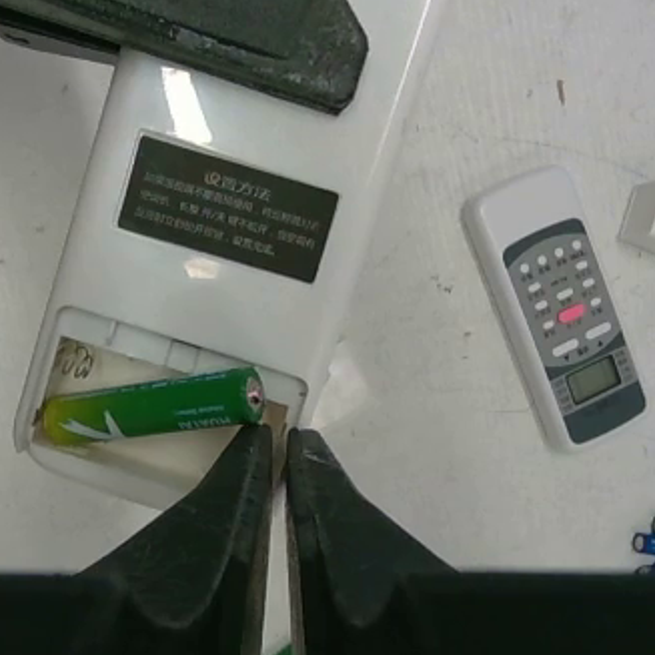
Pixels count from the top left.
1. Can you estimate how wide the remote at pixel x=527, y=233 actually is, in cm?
That'd be about 5.4 cm.
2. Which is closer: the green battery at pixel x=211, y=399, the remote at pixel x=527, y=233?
The green battery is closer.
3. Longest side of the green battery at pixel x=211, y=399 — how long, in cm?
Roughly 3.8 cm at its longest.
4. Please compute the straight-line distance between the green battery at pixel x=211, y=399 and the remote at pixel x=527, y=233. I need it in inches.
Approximately 10.7 in.
